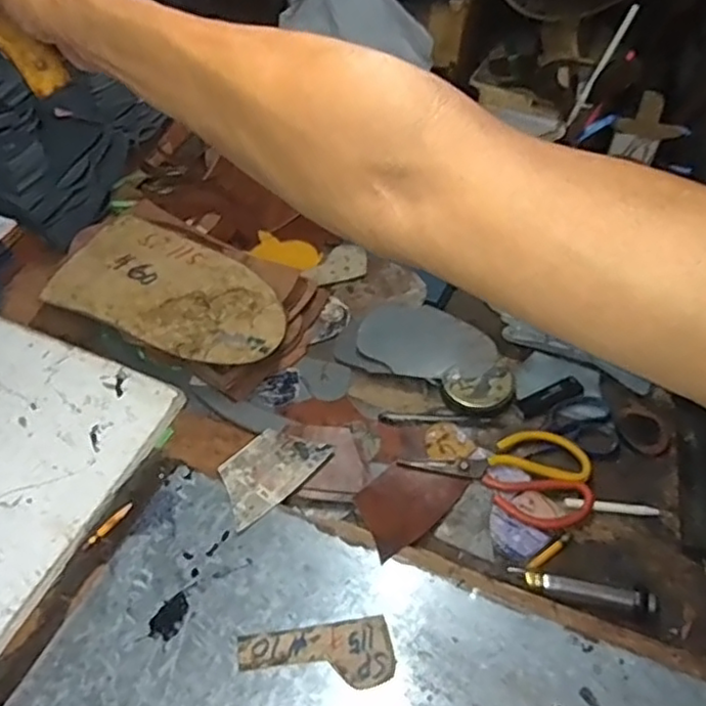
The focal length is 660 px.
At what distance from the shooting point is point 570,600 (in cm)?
57.0

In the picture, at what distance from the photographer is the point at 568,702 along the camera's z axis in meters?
0.508

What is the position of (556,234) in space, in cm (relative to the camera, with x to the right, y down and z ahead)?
(7.4, -4.3, 24.1)

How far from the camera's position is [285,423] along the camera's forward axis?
70.2cm

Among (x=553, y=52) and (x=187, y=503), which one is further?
(x=553, y=52)

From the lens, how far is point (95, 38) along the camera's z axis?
384 millimetres

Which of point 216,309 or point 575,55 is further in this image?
point 575,55

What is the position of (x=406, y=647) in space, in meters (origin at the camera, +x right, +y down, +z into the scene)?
(0.044, 0.239, 0.540)

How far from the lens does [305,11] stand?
0.961 m

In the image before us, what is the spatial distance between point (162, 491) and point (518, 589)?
342 mm

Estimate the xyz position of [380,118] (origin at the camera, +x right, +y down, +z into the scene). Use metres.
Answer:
(0.012, -0.102, 0.289)

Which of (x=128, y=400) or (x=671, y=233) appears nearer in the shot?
(x=671, y=233)

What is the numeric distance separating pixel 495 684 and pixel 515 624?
5.0 cm

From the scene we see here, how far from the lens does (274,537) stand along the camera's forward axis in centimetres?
60.8

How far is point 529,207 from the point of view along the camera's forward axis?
0.248 metres

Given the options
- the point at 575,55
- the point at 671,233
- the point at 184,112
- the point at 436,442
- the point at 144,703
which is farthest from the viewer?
the point at 575,55

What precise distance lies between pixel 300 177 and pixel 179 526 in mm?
409

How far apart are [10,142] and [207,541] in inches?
21.35

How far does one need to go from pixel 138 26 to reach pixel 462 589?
1.584 ft

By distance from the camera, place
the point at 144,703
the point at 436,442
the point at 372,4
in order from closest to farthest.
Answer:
the point at 144,703, the point at 436,442, the point at 372,4

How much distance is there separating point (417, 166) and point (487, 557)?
43.3 centimetres

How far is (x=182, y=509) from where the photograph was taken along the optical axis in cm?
63.2

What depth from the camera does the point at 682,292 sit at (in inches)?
8.51
